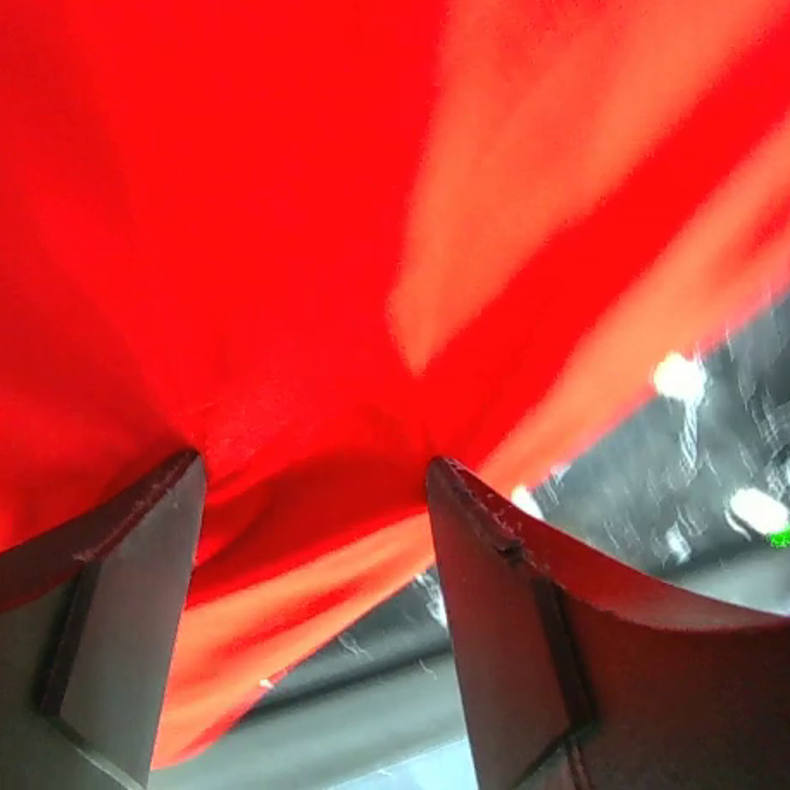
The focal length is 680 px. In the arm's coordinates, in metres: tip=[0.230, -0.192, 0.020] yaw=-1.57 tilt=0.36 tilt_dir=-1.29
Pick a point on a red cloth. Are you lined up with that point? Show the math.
Red cloth: at (328, 225)
Spot straight below the gripper: (303, 456)
Error right in the picture ≈ 0.006 m
Error up in the picture ≈ 0.055 m
Picture right, in the arm's axes = (cos(yaw), sin(yaw)) = (cos(-1.57), sin(-1.57)) = (0.001, -1.000)
Picture up, in the arm's axes = (-sin(yaw), cos(yaw)) = (1.000, 0.001)
Move = error right * picture right + error up * picture up = 0.006 * (0.001, -1.000) + 0.055 * (1.000, 0.001) = (0.055, -0.006) m
New position = tip + move = (0.230, -0.192) + (0.055, -0.006) = (0.285, -0.198) m
Length of the move = sqrt(0.055^2 + (-0.006)^2) = 0.055 m
Lined up (within 0.02 m)? 0.055 >= 0.02, so no
